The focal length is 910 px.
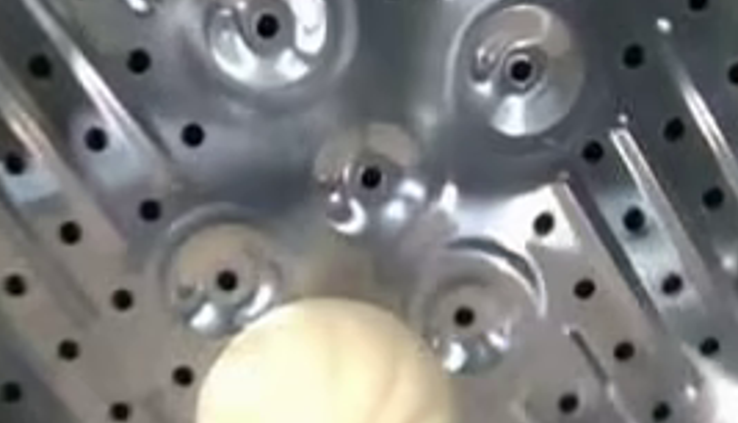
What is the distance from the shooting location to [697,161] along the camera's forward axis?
28.3 centimetres

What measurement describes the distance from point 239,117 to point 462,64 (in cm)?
6.6

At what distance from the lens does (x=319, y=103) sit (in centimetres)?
26.3

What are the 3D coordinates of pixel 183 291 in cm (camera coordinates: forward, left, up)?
(26.9, 5.6, -2.4)

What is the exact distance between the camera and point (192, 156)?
26.0 centimetres

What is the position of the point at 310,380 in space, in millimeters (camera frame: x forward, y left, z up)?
(241, 16, -46)

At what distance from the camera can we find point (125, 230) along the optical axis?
26.1 centimetres

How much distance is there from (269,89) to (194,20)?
0.093 ft

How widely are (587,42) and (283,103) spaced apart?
3.50 inches

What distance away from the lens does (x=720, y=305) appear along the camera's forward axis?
29.3 cm

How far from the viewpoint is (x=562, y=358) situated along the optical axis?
11.46 inches

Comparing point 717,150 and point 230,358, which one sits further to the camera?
point 717,150

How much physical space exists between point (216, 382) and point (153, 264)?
4.2cm

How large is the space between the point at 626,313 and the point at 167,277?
143 millimetres

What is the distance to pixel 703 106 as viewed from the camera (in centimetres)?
28.0

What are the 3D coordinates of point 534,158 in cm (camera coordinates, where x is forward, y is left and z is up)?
(27.6, -4.8, 1.5)

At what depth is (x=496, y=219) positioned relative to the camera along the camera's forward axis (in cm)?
27.8

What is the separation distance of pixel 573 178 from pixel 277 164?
0.289 feet

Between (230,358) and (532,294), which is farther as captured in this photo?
(532,294)

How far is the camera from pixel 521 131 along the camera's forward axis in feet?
0.897
